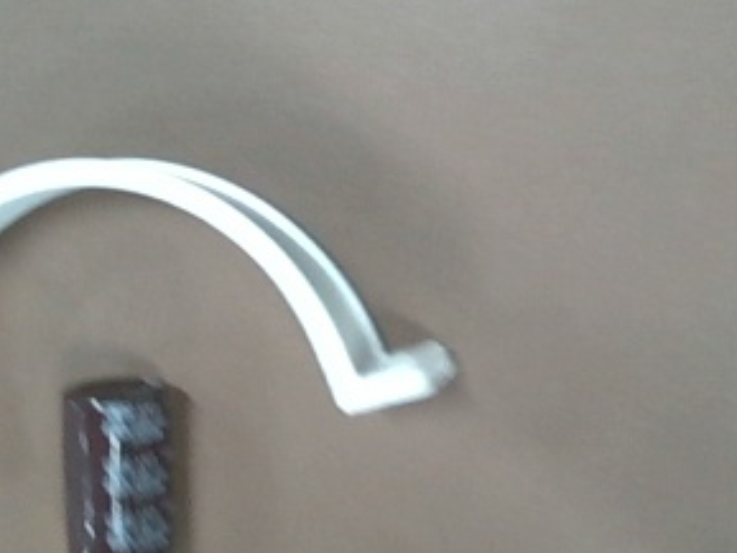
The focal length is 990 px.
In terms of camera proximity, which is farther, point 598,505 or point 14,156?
point 14,156

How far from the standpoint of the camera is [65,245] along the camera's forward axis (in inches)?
11.75

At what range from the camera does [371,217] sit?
0.900 ft

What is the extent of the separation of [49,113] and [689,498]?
21.2 cm

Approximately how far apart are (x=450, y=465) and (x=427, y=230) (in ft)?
0.219

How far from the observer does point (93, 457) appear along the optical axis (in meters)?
0.275

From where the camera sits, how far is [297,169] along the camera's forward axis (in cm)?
27.7

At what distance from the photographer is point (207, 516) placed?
0.984ft

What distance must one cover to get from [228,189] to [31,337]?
0.083 metres

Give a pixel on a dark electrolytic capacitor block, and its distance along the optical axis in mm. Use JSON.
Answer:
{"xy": [123, 488], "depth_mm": 276}

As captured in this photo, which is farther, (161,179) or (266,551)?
(266,551)

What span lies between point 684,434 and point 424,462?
7.2cm

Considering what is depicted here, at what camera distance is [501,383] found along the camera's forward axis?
0.893 ft

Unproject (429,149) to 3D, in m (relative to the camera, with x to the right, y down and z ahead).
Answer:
(0.016, -0.034, 0.268)

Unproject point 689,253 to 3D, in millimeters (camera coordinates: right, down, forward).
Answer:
(83, -6, 256)

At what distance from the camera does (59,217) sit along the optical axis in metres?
0.297

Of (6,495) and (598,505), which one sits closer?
(598,505)

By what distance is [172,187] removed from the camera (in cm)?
26.2
